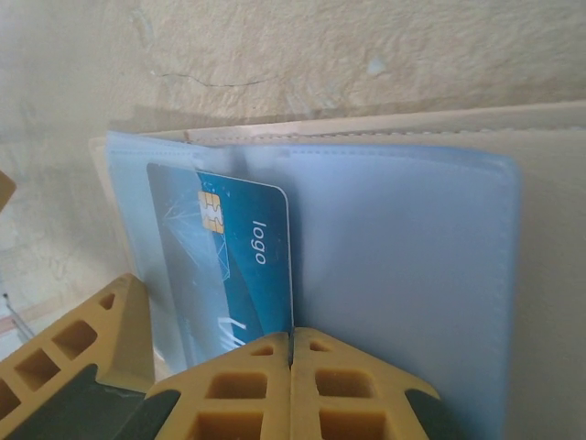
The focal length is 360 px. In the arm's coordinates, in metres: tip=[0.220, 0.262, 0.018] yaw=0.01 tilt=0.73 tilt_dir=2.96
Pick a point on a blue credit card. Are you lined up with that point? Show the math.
Blue credit card: at (243, 266)
Where the gripper would land if it went straight down: (312, 333)
Offset right in the image: about -0.018 m
Offset up in the image: about 0.018 m
Image right, in the arm's axes = (cos(yaw), sin(yaw)) = (cos(0.01), sin(0.01)) = (1.000, 0.010)
Image up, in the arm's axes = (-sin(yaw), cos(yaw)) = (-0.010, 1.000)
Move = offset right * image right + offset up * image up = -0.018 * (1.000, 0.010) + 0.018 * (-0.010, 1.000) = (-0.018, 0.018) m
New position = tip + move = (0.220, 0.262) + (-0.018, 0.018) = (0.202, 0.280) m
Distance to move = sqrt((-0.018)^2 + 0.018^2) = 0.025 m
Lined up (within 0.02 m)? 0.025 >= 0.02, so no
